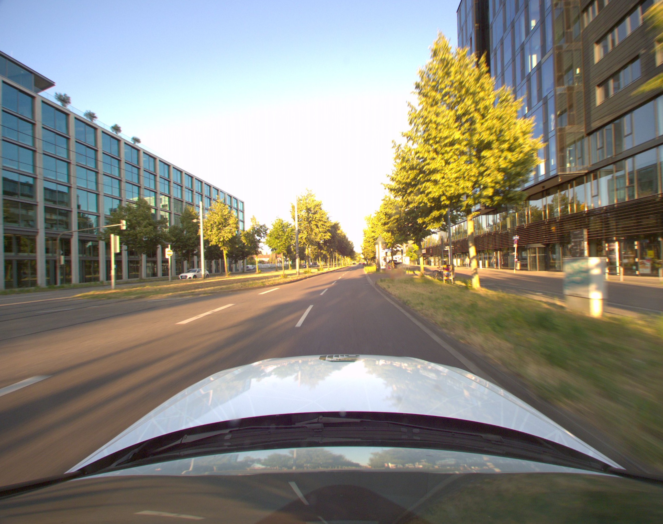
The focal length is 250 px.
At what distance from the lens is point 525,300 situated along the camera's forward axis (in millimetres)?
7920

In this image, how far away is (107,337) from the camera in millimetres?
5289

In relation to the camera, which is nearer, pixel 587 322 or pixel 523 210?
pixel 587 322

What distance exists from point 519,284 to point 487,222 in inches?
951

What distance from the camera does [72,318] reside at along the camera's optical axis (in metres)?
7.15

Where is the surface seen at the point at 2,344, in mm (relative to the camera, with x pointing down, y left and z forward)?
(1621, 6560, 4872)

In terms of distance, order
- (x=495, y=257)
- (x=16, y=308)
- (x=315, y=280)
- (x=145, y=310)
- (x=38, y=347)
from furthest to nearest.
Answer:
(x=495, y=257) > (x=315, y=280) > (x=16, y=308) > (x=145, y=310) > (x=38, y=347)

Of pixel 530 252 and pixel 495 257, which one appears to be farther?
pixel 495 257

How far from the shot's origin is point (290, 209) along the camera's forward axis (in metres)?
27.0

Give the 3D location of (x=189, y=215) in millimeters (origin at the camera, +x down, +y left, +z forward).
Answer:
(-7897, 25942, 43816)

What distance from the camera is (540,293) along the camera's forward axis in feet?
36.2

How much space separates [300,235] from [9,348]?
27.1 meters

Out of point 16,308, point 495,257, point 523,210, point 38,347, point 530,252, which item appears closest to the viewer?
point 38,347

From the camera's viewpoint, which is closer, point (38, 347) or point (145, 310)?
point (38, 347)

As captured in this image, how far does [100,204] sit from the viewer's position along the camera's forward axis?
130ft

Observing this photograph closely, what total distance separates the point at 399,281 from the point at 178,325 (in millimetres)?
13600

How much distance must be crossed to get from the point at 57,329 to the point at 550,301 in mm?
14318

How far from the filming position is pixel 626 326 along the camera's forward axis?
15.7 feet

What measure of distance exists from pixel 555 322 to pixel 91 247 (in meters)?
68.4

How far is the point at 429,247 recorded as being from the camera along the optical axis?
66.8 m

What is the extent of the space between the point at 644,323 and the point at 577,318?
983 millimetres

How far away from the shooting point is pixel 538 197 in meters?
27.4

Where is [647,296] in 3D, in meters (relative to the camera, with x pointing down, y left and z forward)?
(1.35, -11.80, 9.40)
